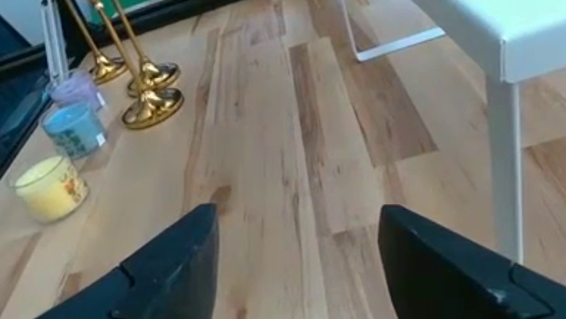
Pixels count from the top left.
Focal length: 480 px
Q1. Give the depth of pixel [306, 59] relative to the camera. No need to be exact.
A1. Roughly 0.48 m from the viewpoint.

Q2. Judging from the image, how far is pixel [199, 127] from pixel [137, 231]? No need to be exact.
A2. Around 0.13 m, point to point.

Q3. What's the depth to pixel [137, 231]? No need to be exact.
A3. It's roughly 0.35 m from the lens.

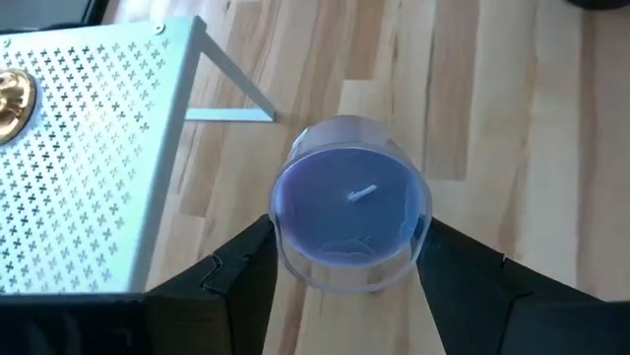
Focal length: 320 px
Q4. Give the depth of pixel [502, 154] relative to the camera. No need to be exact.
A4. Roughly 0.29 m from the viewpoint.

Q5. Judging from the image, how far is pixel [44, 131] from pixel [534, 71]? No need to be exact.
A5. Around 0.43 m, point to point.

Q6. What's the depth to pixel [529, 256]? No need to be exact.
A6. It's roughly 0.27 m from the lens.

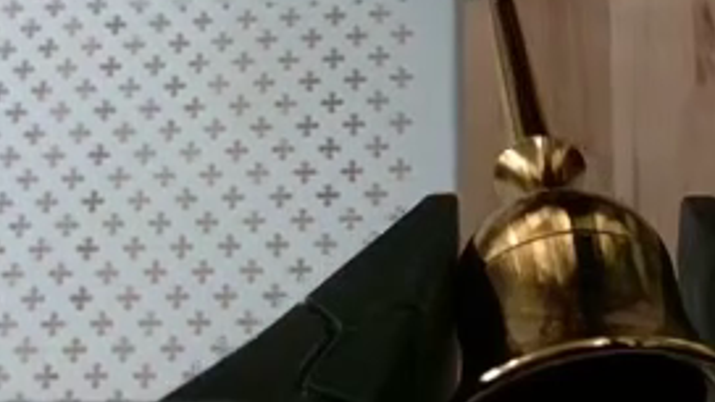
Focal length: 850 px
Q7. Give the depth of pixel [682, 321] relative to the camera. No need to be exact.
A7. Roughly 0.08 m from the viewpoint.

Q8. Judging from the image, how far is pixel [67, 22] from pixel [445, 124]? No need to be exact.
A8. Around 0.14 m, point to point.

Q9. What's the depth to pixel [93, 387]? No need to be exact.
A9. It's roughly 0.29 m from the lens.

